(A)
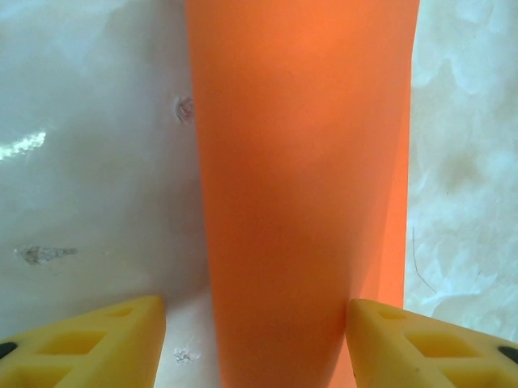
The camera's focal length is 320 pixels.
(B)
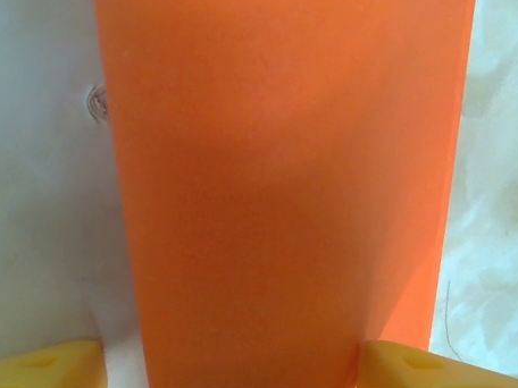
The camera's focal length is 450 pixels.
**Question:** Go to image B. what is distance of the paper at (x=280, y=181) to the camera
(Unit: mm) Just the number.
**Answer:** 82

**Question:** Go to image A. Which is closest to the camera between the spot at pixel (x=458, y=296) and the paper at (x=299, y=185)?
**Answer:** paper at (x=299, y=185)

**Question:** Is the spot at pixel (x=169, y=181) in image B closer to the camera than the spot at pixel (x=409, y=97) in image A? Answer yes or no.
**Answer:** Yes.

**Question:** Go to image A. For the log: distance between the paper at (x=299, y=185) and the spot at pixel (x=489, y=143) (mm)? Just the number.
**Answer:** 113

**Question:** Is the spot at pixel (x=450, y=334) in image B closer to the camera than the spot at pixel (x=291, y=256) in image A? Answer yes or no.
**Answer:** No.

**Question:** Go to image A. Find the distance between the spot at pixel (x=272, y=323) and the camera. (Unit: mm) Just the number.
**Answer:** 90

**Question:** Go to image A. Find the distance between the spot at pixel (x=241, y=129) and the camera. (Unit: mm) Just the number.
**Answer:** 71

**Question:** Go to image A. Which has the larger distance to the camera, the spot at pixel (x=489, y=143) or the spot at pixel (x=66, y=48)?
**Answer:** spot at pixel (x=489, y=143)

